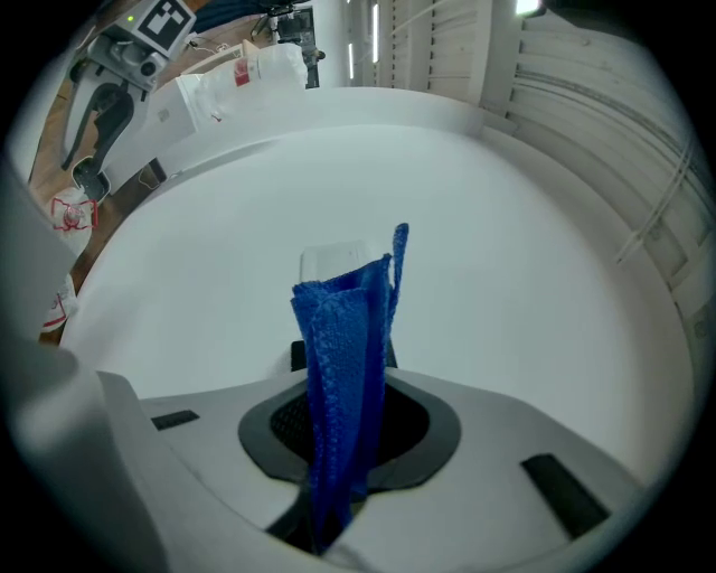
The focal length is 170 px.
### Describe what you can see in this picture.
A folded blue cloth is held up by my gripper in front of a white table, with another robot gripper, some plastic bags and a white corrugated wall in the background.

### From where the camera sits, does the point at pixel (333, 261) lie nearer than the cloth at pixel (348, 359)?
no

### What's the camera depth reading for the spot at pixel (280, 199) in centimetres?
roughly 30.1 cm

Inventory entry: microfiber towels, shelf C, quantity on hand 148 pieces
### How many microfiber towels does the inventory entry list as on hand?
The entry lists 148 pieces on hand.

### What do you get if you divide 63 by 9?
Dividing 63 by 9 gives 7.

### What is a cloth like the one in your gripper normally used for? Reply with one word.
Cleaning

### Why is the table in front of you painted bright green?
The table isn't green; it is white.

